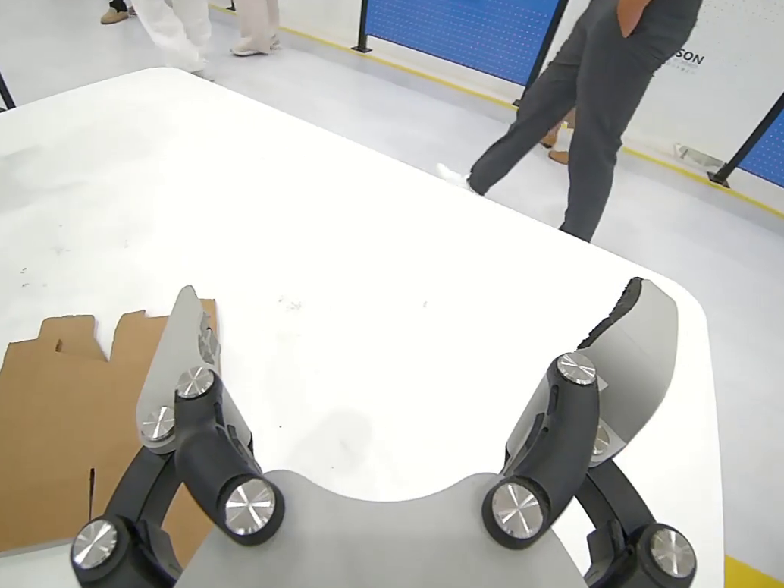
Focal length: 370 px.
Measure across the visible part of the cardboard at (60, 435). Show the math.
True size ≈ 16.7 cm
Opposite edges: (35, 545), (89, 316)
Size in pixels = sqrt((89 - 35)^2 + (545 - 316)^2) = 235 px
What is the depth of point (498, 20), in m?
2.457
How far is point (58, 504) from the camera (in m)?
0.214
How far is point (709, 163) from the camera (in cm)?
238.4
